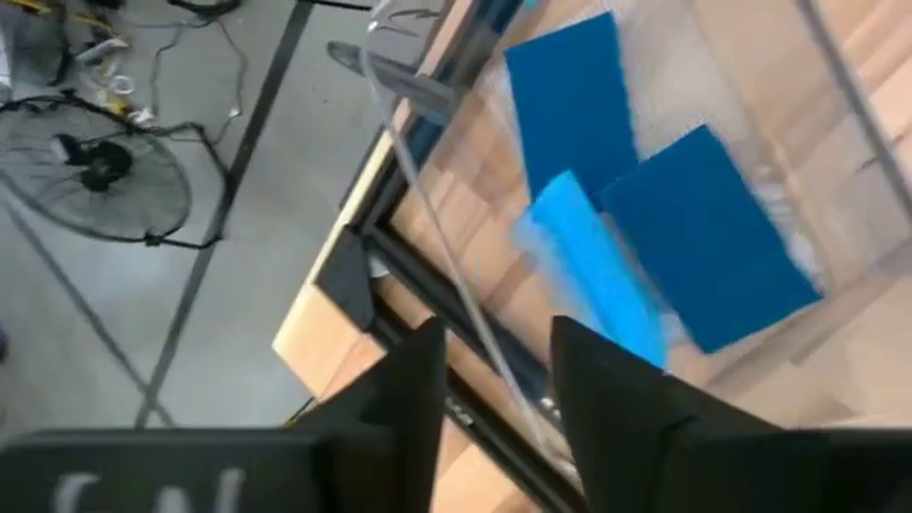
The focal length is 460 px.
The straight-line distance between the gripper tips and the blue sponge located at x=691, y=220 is 0.164 meters.
